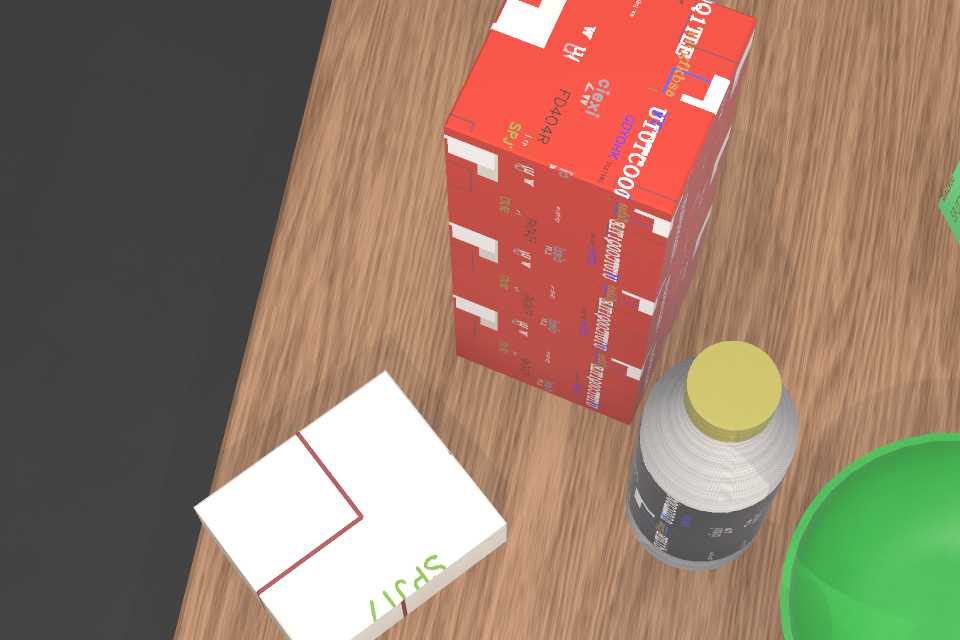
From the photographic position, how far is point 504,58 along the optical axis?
626 millimetres

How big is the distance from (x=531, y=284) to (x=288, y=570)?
14.3 cm

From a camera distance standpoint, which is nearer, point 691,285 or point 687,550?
point 687,550

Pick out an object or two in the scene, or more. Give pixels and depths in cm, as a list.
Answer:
- bottle (710, 456): 67.6 cm

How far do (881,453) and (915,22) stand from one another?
0.20 meters

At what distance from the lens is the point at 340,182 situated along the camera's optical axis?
2.753 ft

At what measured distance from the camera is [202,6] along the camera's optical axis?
1580 millimetres

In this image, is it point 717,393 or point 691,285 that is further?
point 691,285

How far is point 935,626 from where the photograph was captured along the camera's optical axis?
77.1 centimetres

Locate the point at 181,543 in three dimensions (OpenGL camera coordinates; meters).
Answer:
(-0.205, -0.154, -1.435)

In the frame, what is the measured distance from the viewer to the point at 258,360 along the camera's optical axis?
2.667 ft

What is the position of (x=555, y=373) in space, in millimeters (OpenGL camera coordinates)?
(28, -20, -783)

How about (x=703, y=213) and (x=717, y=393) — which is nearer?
(x=717, y=393)

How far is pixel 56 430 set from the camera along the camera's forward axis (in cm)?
146.4

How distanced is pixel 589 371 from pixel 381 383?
79 mm

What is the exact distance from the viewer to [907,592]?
0.78 meters

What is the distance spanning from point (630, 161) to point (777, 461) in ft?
0.43

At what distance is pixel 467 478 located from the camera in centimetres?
76.7
